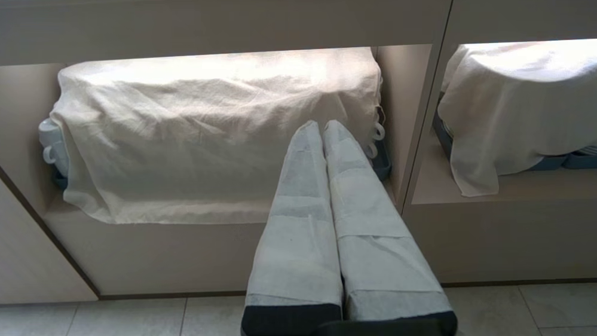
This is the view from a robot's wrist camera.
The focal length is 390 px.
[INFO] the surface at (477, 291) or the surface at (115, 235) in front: surface at (115, 235)
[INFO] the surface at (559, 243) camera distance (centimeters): 100.9
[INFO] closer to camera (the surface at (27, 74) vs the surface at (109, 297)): surface at (27, 74)
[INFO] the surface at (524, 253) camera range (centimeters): 103.7
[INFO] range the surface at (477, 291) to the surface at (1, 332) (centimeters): 138.5
